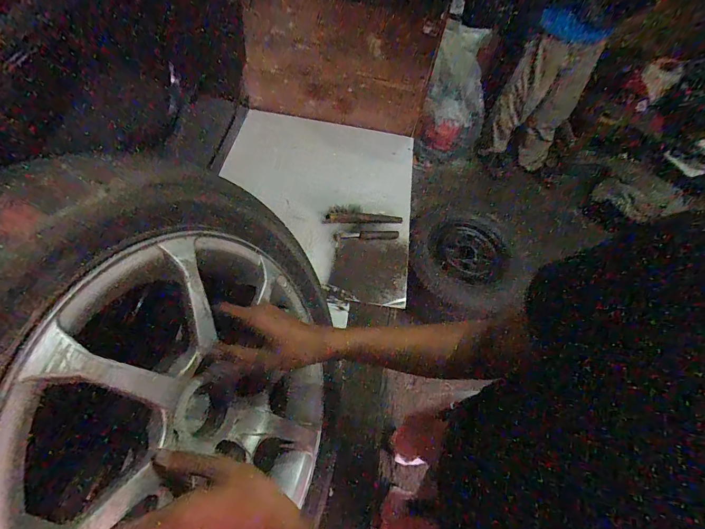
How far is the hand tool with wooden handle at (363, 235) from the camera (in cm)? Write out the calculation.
Edges: (334, 235), (399, 235)
Actual size: about 17.3 cm
Size in pixels = 399 - 334 = 65 px
Focal length: about 350 px
Distance = focal length * actual size / size in pixels = 350 * 17.3 / 65 = 93.2 cm
